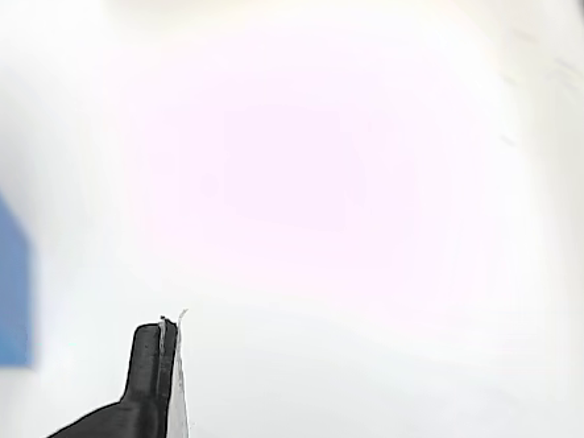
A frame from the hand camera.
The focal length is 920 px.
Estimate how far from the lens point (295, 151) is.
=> Somewhere near 34.5 centimeters.
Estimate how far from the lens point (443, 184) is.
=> Somewhere near 33.8 centimeters.
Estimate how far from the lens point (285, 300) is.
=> Somewhere near 31.7 centimeters.
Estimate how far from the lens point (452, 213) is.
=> Somewhere near 33.3 centimeters.
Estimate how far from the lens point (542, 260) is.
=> Somewhere near 32.3 centimeters.
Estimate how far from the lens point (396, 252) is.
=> Somewhere near 32.5 centimeters.
